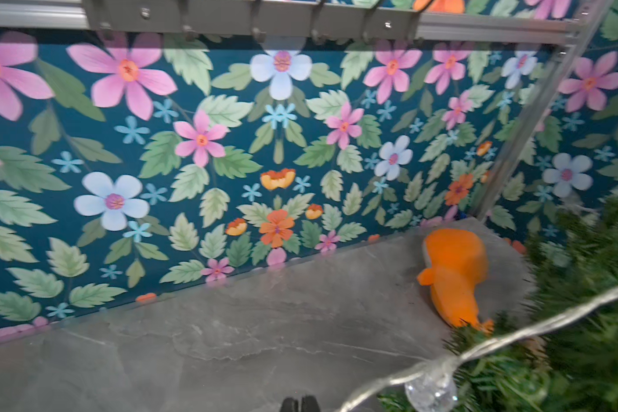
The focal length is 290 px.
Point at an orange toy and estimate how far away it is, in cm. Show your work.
Pixel: (455, 252)
Opposite edges: (447, 322), (457, 229)
Apparent span = sqrt((457 - 447)^2 + (322 - 229)^2) = 94 px
Real span ≈ 17.8 cm
Distance = focal length * real span / apparent span = 290 * 17.8 / 94 = 54.9 cm
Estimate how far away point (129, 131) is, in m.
0.379
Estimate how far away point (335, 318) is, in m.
0.532
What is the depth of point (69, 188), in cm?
38.8
